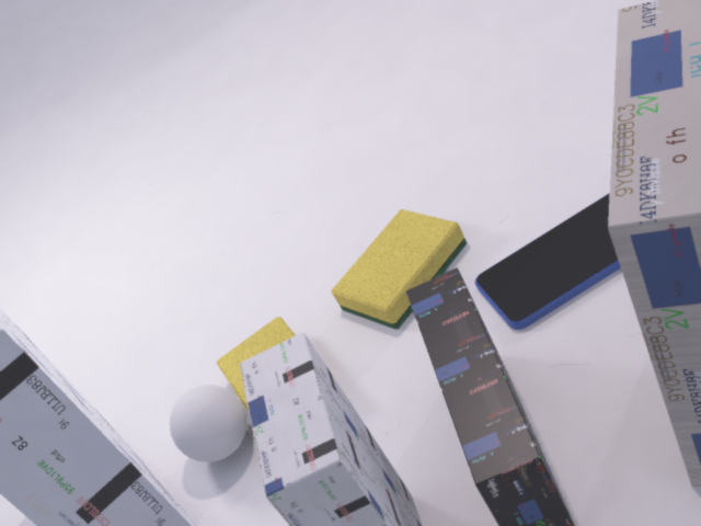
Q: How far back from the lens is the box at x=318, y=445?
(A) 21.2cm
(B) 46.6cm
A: (B)
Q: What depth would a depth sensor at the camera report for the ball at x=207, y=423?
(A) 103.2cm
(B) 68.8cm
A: (B)
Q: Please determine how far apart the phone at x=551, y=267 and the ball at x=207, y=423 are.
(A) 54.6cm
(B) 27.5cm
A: (B)
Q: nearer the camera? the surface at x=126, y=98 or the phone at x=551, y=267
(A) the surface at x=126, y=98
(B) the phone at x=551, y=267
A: (B)
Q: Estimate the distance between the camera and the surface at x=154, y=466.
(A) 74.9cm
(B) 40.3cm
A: (A)
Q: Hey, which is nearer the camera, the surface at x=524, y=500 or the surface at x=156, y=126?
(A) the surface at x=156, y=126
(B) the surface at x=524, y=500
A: (B)
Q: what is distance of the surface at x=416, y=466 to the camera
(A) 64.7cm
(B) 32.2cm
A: (A)
